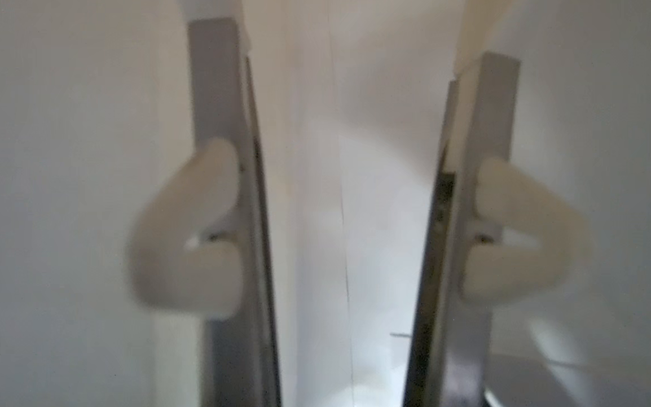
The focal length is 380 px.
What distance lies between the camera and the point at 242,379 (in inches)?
2.88

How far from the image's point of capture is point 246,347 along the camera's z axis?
0.239 ft

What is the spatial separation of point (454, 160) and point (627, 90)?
0.10 meters

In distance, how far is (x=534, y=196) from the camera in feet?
0.21

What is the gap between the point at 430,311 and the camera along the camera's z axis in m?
0.07

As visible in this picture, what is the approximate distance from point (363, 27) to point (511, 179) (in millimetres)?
135

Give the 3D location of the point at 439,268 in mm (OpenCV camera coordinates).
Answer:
(20, 10, 69)

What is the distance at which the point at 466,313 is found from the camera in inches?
2.55

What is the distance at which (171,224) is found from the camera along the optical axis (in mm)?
65

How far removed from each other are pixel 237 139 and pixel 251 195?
0.01 meters

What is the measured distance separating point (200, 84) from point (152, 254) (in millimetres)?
28

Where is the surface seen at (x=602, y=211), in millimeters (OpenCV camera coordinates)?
(109, 2, 146)

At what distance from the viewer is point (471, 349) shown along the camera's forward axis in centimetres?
6.6

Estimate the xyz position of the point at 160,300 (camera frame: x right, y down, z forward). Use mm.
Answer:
(-27, 14, 67)

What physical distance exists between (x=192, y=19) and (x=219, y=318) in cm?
5.0

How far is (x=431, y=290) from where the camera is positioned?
0.07 m

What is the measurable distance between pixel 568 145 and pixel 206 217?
14.1 cm

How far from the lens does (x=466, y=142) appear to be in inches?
2.52
